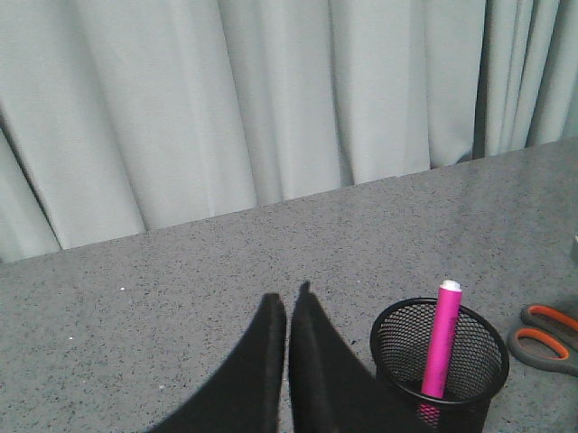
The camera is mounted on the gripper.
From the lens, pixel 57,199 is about 543 mm away.
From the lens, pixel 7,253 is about 567 mm away.
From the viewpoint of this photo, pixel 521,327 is 433 mm away.
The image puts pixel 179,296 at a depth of 496 mm.
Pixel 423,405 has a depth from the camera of 277 mm.
